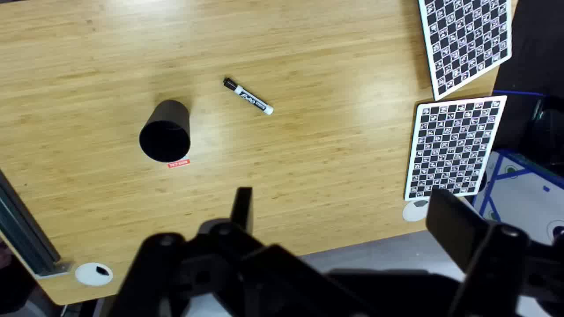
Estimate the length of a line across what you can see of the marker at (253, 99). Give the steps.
Physical span ≈ 11.8 cm
Edges: (224, 80), (272, 112)
Apparent span = √((272 - 224)² + (112 - 80)²) = 58 px
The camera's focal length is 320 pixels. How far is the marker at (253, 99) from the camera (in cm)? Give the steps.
Depth = focal length · physical span / apparent span = 320 · 11.8 / 58 = 65.1 cm
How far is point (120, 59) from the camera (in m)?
0.603
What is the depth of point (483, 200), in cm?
203.6
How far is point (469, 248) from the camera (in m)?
0.127
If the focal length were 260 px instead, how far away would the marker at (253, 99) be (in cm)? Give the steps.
Depth = focal length · physical span / apparent span = 260 · 11.8 / 58 = 52.9 cm
